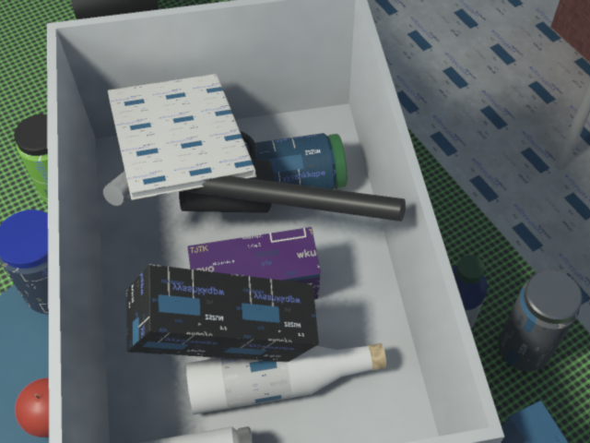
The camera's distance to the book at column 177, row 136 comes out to 97.4 centimetres.
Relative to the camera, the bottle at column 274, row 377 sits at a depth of 91.6 centimetres.
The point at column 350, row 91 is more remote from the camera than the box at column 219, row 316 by 35.3 centimetres.
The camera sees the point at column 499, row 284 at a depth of 104.2 centimetres.
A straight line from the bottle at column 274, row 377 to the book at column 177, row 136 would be 31.1 centimetres long.
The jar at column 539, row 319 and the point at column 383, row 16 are 153.7 centimetres apart.
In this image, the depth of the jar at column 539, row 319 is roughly 86.9 centimetres.
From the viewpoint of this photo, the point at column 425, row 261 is 86.7 centimetres away.
